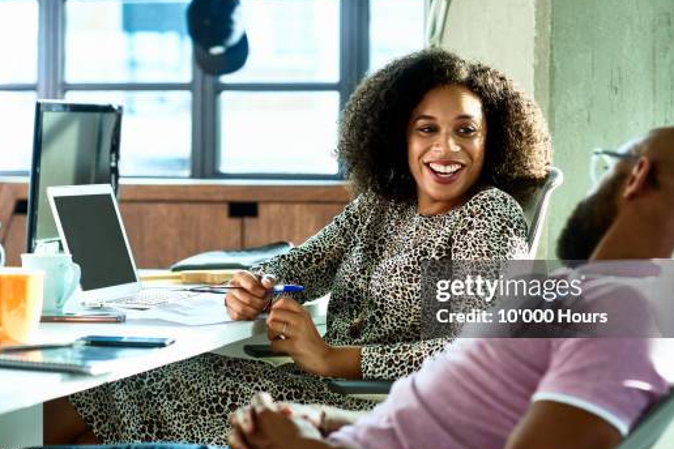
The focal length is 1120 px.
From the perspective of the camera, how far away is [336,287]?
2502 millimetres

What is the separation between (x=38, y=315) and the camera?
5.75 ft

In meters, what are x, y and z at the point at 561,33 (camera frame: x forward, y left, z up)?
(2.94, -0.59, 0.51)

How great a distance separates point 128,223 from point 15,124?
1022 millimetres

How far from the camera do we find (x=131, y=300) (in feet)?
7.76

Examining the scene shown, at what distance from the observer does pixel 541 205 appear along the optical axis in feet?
7.71

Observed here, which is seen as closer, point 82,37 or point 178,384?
point 178,384

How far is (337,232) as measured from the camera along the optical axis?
2.57 metres

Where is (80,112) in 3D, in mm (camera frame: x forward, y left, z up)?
(2626, 602, 262)

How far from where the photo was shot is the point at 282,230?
16.6ft

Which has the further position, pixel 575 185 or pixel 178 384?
pixel 575 185

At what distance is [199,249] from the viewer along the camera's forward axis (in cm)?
513

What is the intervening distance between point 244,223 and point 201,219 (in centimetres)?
20

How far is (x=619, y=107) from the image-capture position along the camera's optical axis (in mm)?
3039

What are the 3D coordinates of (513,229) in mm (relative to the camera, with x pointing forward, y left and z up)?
(2217, -352, -9)

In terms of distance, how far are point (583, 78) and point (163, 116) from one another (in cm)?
301

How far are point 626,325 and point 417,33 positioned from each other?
4.37 meters

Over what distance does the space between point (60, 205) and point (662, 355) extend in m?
1.45

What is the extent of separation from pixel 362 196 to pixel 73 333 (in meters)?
0.92

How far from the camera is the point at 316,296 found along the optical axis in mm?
2616

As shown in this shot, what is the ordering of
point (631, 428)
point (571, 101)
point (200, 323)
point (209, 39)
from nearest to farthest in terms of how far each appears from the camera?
point (631, 428), point (200, 323), point (571, 101), point (209, 39)

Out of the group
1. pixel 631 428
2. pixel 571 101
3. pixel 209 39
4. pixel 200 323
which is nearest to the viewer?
pixel 631 428
